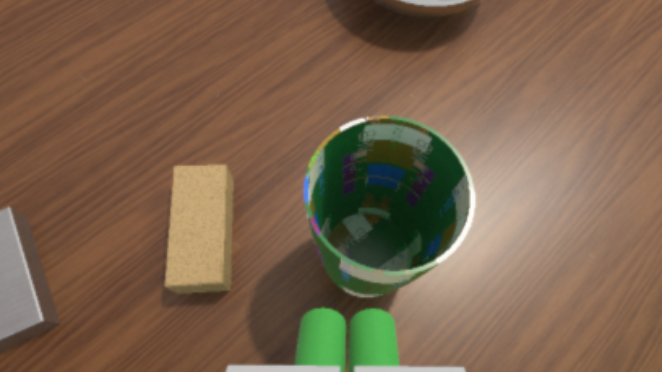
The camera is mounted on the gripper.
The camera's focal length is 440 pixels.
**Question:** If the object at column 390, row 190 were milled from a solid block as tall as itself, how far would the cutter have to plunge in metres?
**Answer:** 0.097 meters

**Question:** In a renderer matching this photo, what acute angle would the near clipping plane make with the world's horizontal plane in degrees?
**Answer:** 23 deg

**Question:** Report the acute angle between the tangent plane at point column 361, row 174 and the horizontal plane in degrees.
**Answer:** 85 deg

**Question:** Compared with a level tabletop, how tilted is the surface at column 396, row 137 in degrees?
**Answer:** 88 deg

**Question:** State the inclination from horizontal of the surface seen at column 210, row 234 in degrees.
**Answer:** 0 deg

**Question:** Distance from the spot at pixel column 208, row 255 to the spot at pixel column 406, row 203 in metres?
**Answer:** 0.112 meters

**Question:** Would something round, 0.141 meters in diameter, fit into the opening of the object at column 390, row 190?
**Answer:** nope

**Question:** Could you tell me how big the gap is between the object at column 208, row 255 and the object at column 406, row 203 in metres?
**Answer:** 0.051 meters

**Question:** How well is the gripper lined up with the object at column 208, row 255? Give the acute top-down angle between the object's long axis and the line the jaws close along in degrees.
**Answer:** 85 deg

